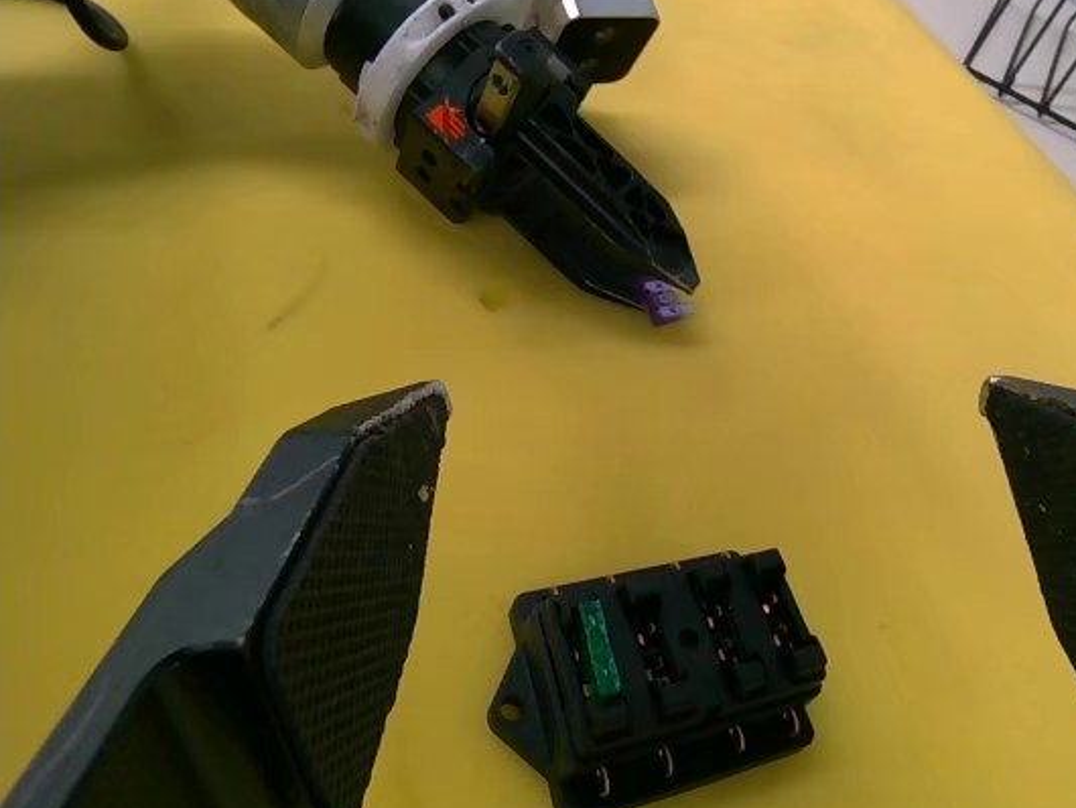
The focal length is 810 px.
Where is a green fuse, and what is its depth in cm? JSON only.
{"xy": [601, 646], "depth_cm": 16.8}
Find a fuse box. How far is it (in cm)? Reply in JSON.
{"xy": [668, 683], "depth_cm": 16.9}
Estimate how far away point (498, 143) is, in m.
0.25
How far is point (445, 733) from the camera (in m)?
0.18
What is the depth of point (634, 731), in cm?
16.3
